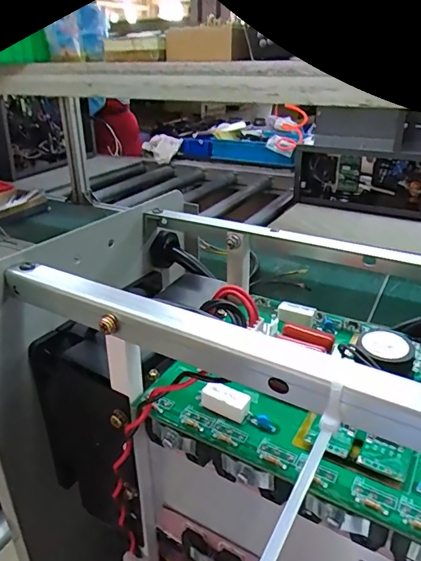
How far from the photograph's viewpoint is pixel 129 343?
0.671 ft

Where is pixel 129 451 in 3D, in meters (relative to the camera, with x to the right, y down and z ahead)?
(-0.041, 0.087, 0.229)

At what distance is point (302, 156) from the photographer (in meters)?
1.417

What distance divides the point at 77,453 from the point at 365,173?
1320 millimetres

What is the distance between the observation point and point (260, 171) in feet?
6.548

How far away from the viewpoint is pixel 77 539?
0.335 m

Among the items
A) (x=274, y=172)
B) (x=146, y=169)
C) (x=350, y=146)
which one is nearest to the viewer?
(x=350, y=146)

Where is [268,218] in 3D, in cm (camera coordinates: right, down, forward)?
(18.7, -20.0, 144.2)

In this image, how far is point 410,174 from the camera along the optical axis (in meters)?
1.344

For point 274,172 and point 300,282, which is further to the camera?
point 274,172

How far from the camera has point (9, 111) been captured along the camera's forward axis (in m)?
1.991

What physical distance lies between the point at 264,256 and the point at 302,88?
40.9 centimetres

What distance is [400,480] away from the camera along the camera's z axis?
0.562 ft

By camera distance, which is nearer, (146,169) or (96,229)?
(96,229)

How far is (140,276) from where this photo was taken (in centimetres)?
33.0

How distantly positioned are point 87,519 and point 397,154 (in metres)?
1.264

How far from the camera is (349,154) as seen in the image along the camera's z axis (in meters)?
1.389

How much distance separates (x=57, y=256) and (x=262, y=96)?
0.563 metres

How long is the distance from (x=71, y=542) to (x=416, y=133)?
1.312 meters

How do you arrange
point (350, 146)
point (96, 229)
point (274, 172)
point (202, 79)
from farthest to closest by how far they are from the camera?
point (274, 172) > point (350, 146) > point (202, 79) > point (96, 229)

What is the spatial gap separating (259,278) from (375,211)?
765 millimetres

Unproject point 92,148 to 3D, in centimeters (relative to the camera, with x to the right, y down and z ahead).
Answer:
(-64.6, -72.5, 246.3)

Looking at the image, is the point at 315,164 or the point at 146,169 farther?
the point at 146,169
